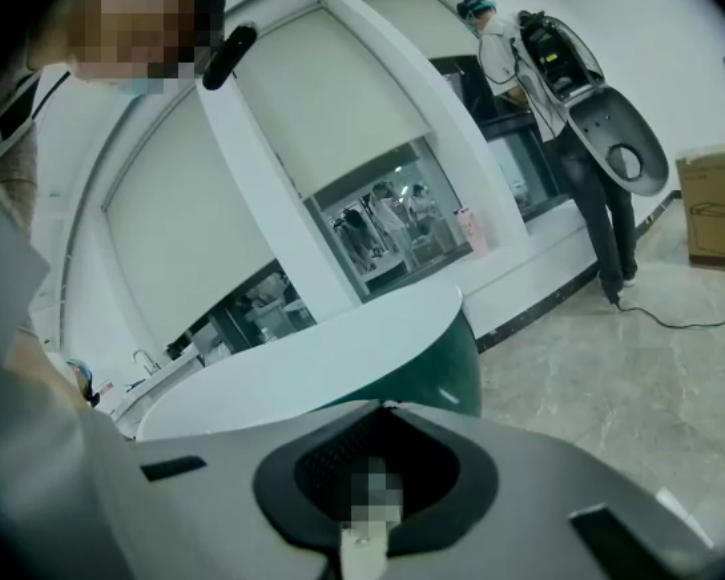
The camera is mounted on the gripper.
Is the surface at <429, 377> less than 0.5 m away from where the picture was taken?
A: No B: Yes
B

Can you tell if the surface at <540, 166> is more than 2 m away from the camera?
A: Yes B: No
B

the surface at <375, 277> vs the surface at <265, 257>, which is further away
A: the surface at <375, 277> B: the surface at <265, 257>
A

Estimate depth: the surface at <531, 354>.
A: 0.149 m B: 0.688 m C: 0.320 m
B

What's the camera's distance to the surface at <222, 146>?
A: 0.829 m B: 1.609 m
A

